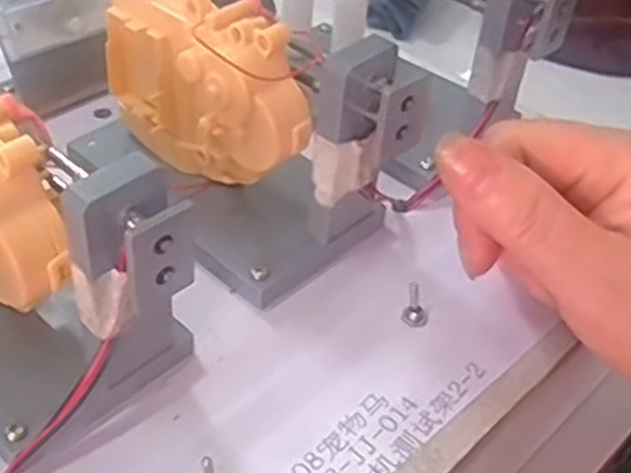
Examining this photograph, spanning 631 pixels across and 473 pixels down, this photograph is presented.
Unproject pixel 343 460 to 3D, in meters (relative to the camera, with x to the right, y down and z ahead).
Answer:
(0.008, 0.067, 0.251)

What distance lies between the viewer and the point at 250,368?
0.896ft

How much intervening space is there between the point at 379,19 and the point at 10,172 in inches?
16.58

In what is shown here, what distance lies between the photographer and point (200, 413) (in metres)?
0.26

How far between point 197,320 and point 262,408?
0.04 m

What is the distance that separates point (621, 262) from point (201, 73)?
146mm

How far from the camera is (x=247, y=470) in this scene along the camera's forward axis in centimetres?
24.5

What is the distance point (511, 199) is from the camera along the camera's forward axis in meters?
0.25

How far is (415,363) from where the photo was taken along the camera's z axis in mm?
282

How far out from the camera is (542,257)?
0.25 m

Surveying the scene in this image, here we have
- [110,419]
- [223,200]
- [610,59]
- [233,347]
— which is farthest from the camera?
[610,59]

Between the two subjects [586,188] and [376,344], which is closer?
[586,188]

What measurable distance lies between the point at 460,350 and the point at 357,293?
0.04 metres

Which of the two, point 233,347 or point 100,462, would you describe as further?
point 233,347

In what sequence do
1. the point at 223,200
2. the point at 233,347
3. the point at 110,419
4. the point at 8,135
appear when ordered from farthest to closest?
the point at 223,200 > the point at 233,347 > the point at 110,419 > the point at 8,135

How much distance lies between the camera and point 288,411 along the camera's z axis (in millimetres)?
262

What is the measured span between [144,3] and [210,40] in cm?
3.7

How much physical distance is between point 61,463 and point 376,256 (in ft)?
0.46

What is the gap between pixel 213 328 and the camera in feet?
0.93

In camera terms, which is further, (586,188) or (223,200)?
(223,200)

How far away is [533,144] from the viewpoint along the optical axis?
263 mm

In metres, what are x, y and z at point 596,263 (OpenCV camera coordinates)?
(0.080, 0.008, 0.249)

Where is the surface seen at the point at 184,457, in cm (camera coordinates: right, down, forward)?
(-3.9, 6.6, 24.5)
